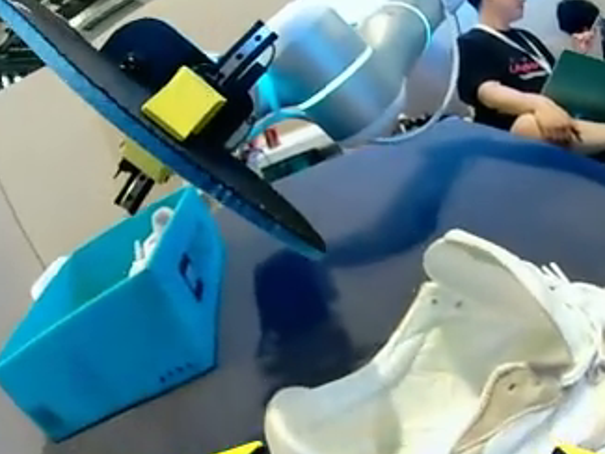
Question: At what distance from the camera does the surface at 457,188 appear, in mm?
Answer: About 596mm.

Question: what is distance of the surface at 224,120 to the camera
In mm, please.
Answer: About 243mm.

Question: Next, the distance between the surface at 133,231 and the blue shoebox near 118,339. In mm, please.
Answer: About 357mm.

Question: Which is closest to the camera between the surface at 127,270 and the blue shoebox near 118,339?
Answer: The blue shoebox near 118,339.

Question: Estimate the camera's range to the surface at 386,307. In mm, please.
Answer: About 395mm.

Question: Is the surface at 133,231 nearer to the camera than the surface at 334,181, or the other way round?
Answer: The surface at 133,231.

